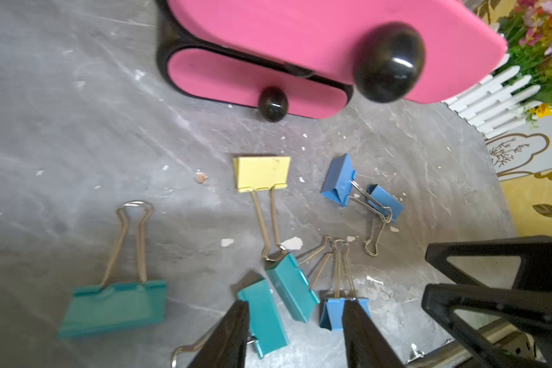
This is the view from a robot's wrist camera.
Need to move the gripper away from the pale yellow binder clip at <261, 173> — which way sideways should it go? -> Right
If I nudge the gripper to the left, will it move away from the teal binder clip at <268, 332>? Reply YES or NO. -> NO
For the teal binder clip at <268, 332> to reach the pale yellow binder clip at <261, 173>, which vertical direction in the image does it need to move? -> Up
